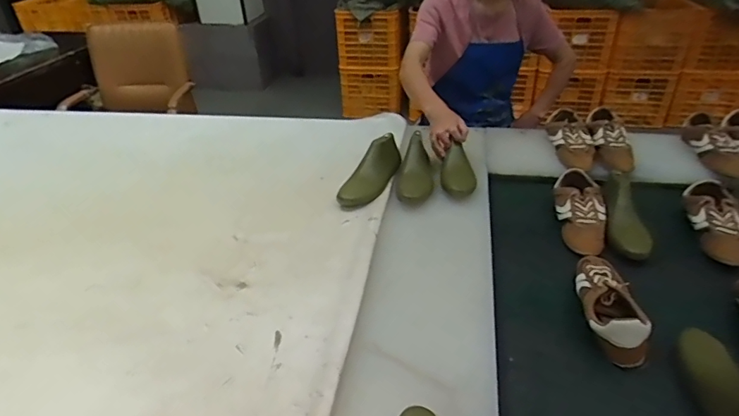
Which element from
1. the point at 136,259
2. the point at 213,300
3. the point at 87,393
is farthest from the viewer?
the point at 136,259

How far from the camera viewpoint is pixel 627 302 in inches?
33.68

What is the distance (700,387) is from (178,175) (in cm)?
139.3

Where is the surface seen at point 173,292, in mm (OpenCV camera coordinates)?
(-375, 161, 925)

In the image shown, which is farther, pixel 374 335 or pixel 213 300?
pixel 213 300

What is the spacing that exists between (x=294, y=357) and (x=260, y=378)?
0.198 ft

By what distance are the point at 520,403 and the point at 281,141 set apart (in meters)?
1.00

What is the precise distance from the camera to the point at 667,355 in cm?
79.4

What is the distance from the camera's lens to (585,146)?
1340mm

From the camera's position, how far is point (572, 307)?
906 mm

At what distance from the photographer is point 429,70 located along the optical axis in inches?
66.65

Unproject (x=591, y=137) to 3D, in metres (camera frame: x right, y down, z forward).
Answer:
(0.638, -0.203, 1.387)

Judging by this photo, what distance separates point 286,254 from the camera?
102.2 centimetres

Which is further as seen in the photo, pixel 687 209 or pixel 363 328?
pixel 687 209

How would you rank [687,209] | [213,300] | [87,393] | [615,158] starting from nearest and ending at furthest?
[87,393]
[213,300]
[687,209]
[615,158]

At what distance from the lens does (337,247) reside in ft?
3.37

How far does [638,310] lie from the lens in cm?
83.5

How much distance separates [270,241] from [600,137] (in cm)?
96.4

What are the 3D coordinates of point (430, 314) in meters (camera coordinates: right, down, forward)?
(0.107, 0.186, 0.847)

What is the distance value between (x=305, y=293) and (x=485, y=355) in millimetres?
340

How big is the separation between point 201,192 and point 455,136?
806 mm

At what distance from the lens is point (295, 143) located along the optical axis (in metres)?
1.46
